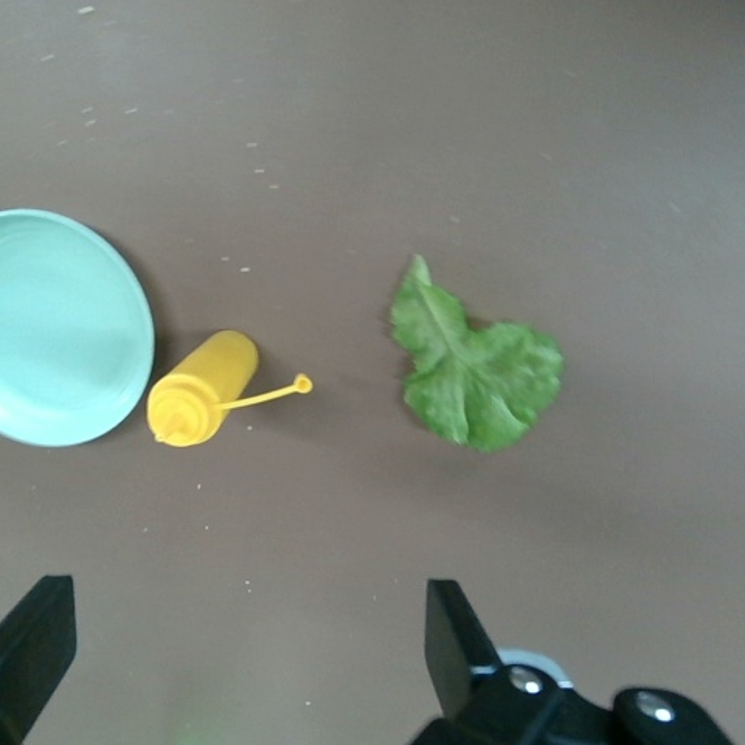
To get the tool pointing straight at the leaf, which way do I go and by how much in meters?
right by 0.161 m, then up by 0.023 m
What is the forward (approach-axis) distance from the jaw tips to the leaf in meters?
0.322 m
